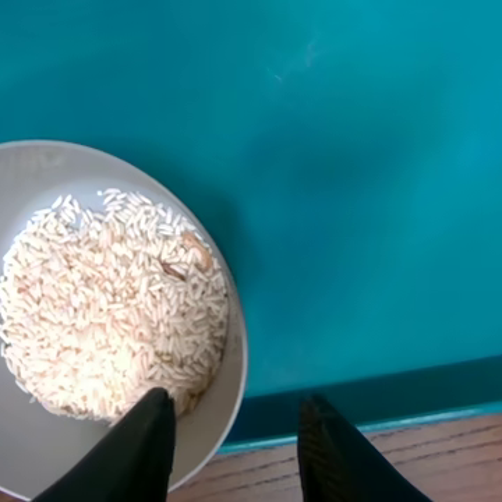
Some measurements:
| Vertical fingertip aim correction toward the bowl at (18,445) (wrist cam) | down |
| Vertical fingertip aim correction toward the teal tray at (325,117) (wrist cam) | up |
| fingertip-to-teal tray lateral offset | right by 3.2 cm |
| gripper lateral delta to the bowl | left by 7.9 cm |
